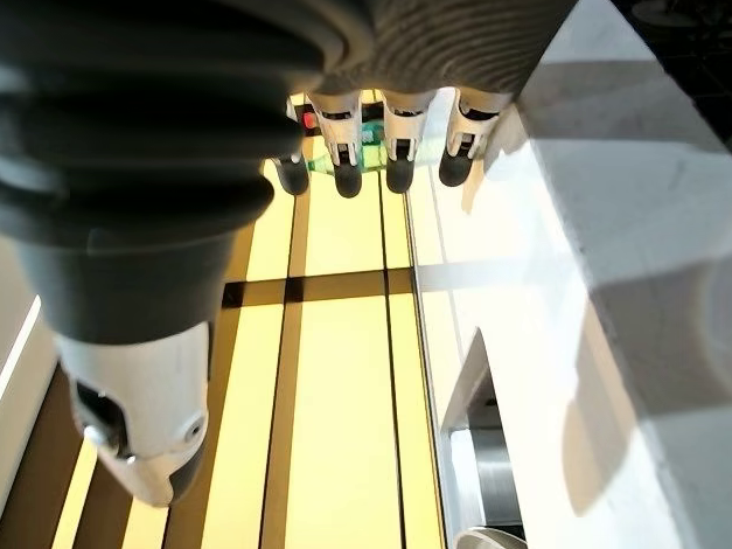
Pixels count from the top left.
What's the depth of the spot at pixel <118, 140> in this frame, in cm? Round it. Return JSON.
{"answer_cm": 4}
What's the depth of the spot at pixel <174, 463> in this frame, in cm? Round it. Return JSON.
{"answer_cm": 7}
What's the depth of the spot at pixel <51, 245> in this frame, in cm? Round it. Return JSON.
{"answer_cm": 5}
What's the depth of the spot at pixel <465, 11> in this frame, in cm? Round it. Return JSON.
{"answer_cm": 7}
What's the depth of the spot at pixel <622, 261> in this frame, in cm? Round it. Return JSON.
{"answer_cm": 7}
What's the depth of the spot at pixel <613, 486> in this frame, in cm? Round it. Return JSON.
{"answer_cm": 7}
